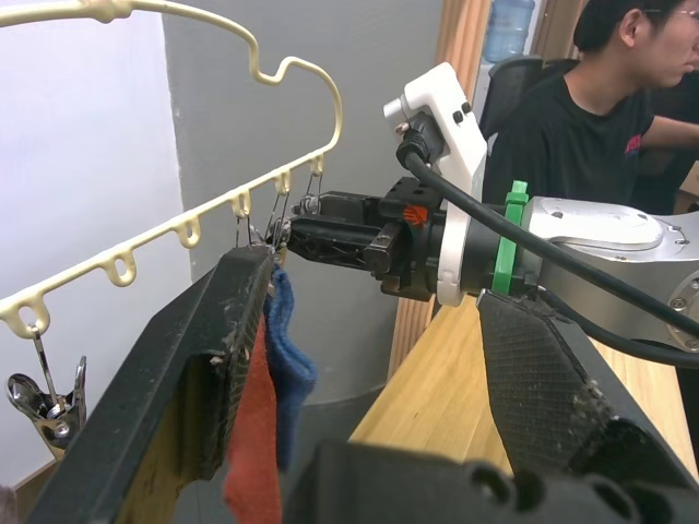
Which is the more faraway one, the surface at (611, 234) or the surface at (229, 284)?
the surface at (611, 234)

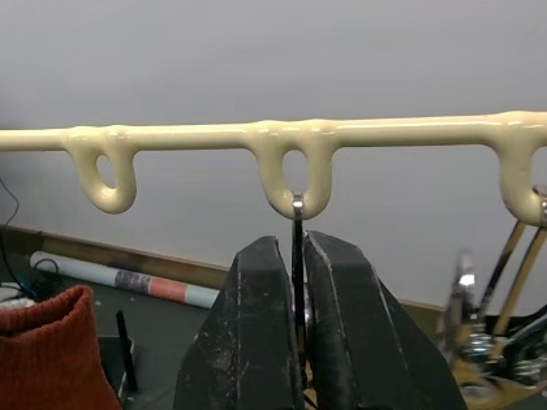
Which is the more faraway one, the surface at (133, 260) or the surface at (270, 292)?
the surface at (133, 260)

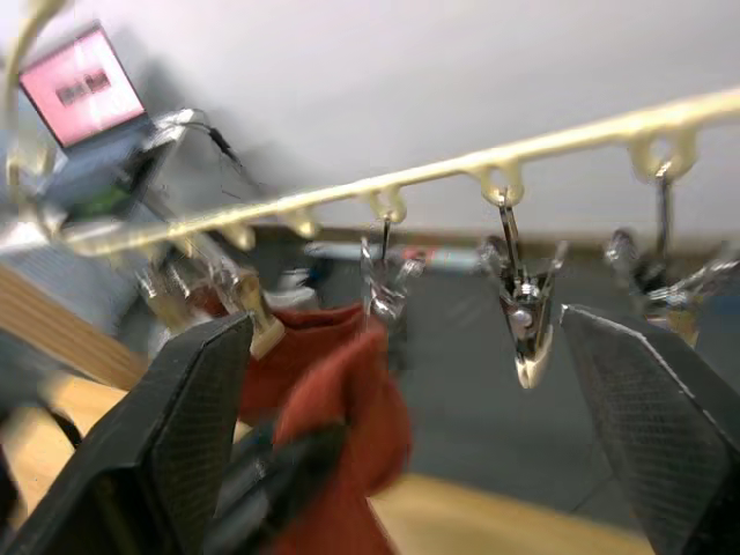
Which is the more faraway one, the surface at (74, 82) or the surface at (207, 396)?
the surface at (74, 82)

